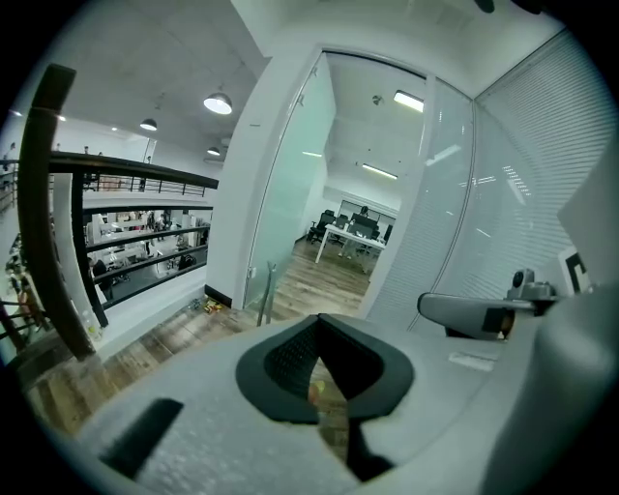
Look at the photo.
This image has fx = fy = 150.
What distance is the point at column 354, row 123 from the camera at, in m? Approx. 2.912 m
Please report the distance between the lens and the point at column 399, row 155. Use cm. Approx. 348.3 cm
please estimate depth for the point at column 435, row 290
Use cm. Approx. 83.6 cm
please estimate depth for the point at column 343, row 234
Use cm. Approx. 285.3 cm
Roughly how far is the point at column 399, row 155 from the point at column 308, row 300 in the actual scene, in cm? Approx. 452.8 cm
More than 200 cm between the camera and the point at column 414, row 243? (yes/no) No
